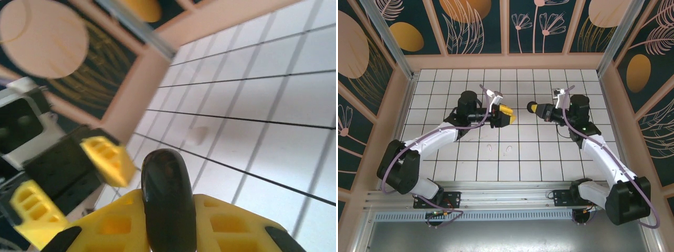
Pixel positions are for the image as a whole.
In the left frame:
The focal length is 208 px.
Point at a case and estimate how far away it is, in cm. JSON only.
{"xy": [167, 197], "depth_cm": 7.4}
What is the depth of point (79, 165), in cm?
21.2
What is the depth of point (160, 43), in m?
0.869
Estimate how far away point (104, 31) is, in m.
0.770
